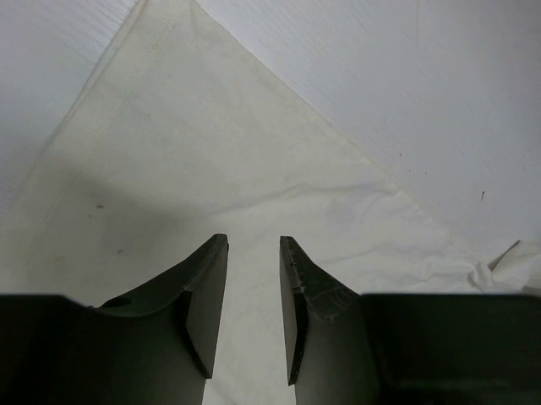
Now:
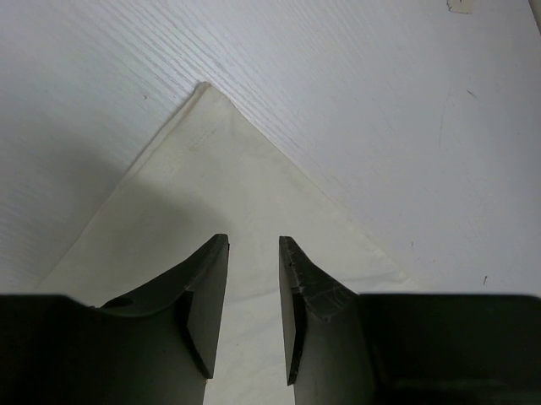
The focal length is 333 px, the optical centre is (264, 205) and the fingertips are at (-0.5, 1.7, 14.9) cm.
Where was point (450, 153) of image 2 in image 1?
[429, 55]
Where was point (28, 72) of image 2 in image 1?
out of view
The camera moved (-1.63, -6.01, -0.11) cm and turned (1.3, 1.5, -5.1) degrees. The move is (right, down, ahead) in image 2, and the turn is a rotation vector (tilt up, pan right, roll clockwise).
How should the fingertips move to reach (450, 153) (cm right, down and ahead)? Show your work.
In image 1: (429, 55)
Lens distortion: small
Without the rotation = (429, 55) rotated by (-1.3, -1.5, 5.1) degrees = (429, 80)
Disparity in y = 80 - 153 = -73 px
Pixels from centre = 80 - 205 = -125 px
Depth = (focal length * move down - pixels from centre * move ahead) / disparity = (333 * (-6.01) - (-125) * (-0.11)) / (-73) = (-2001.33 - 13.75) / (-73) = -2015.08 / (-73) = 27.6 cm
Right of the camera = (x - centre x) * depth / focal length = (450 - 264) * 27.6 / 333 = 15.4 cm
Down from the camera = (y - centre y) * depth / focal length = (153 - 205) * 27.6 / 333 = -4.3 cm
From the fingertips = (right, down, depth) - fingertips = (15.4, -4.3, 27.6) - (-0.5, 1.7, 14.9) = (15.9, -6.0, 12.7) cm
Between the fingers? no
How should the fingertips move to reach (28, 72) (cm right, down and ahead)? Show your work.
In image 1: out of view, so can't triangulate
Depth by eye ~ 15.1 cm
Right of the camera ~ -10.9 cm
Down from the camera ~ -6.2 cm
From the fingertips = (right, down, depth) - fingertips = (-10.9, -6.2, 15.1) - (-0.5, 1.7, 14.9) = (-10.4, -7.9, 0.2) cm
Between the fingers? no
